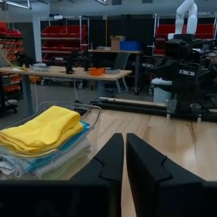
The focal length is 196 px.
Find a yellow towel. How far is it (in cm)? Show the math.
Location: (42, 130)
Opposite edges: (8, 149), (80, 116)
Size in the image = √((80 − 8)² + (149 − 116)²) = 79 px
Real size ≈ 15.4 cm
Distance = focal length × real size / size in the image = 196 × 15.4 / 79 = 38.2 cm
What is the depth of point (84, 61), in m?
2.310
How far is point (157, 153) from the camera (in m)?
0.078
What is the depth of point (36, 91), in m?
4.030
